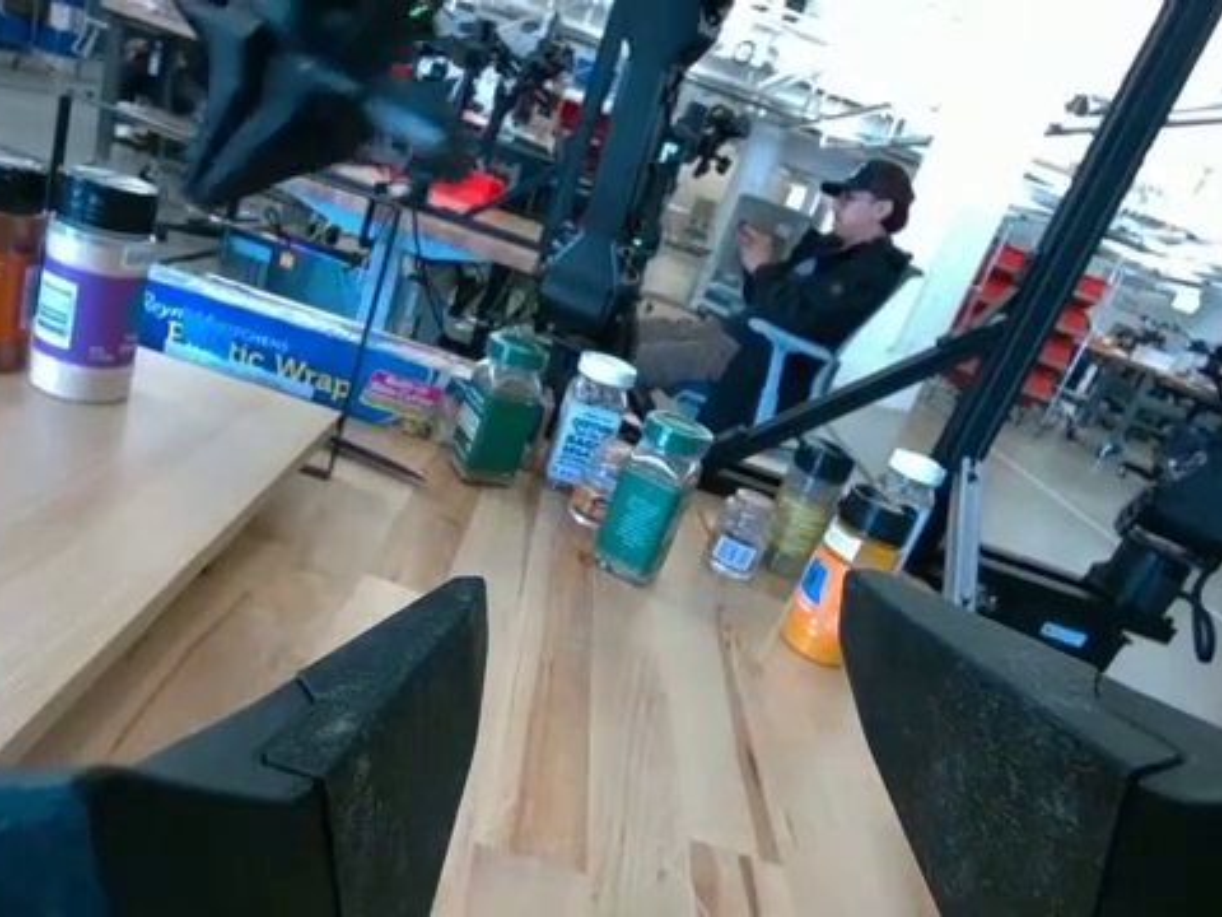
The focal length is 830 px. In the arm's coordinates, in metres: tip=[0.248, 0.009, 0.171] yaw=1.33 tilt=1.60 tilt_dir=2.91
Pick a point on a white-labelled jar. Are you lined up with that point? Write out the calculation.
White-labelled jar: pixel (85, 248)
Going straight down, the gripper lands: below the image
Error right in the image ≈ -0.243 m
Error up in the image ≈ 0.303 m
Image right, in the arm's axes = (cos(yaw), sin(yaw)) = (cos(1.33), sin(1.33)) = (0.238, 0.971)
Image up, in the arm's axes = (-sin(yaw), cos(yaw)) = (-0.971, 0.238)
Move = error right · image right + error up · image up = -0.243 · (0.238, 0.971) + 0.303 · (-0.971, 0.238) = (-0.352, -0.164) m
Goal = tip + move = (0.248, 0.009) + (-0.352, -0.164) = (-0.104, -0.155) m
Distance to move = √((-0.352)² + (-0.164)²) = 0.388 m
Lined up (within 0.02 m)? 0.388 ≥ 0.02, so no
